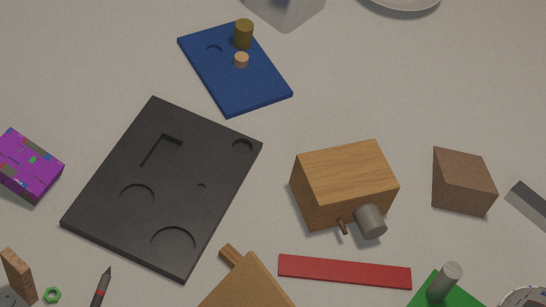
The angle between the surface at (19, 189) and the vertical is 1°.
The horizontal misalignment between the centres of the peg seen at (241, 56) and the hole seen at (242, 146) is 149 mm.
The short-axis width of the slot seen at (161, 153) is 30 mm.
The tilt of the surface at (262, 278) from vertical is 43°.
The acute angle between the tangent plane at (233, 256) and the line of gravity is 89°.
